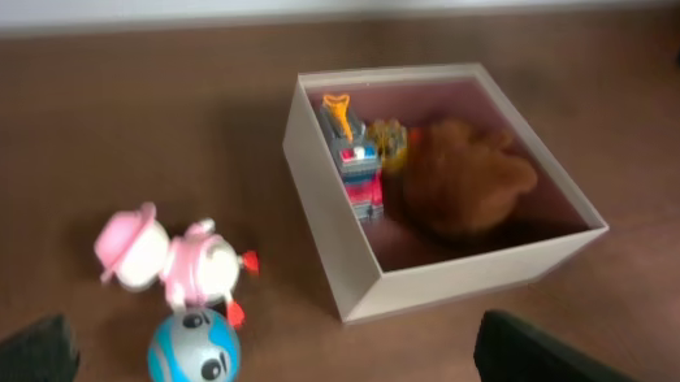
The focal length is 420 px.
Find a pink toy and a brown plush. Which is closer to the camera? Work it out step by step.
Pink toy: at (193, 261), depth ~ 30.0 cm
Brown plush: at (467, 179), depth ~ 34.9 cm
Depths: 30.0 < 34.9
Answer: pink toy
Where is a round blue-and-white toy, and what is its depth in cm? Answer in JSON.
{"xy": [195, 347], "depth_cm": 25.1}
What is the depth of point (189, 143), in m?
0.429
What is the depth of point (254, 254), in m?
0.351
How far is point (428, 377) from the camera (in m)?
0.314
